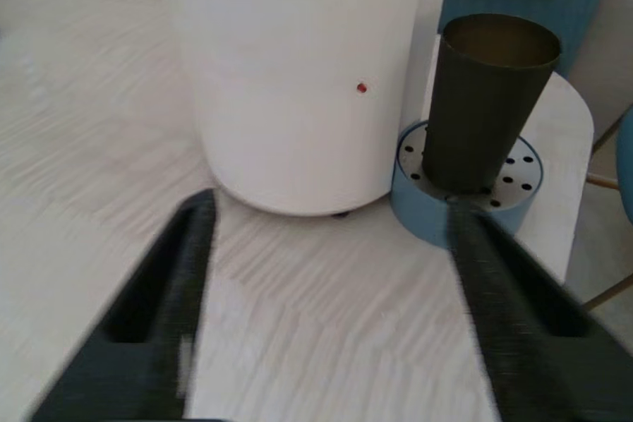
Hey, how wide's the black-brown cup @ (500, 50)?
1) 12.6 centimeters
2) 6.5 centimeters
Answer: 2)
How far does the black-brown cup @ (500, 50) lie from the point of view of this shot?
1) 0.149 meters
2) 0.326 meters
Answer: 2)
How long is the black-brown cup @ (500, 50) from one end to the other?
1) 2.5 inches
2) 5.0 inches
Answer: 2)
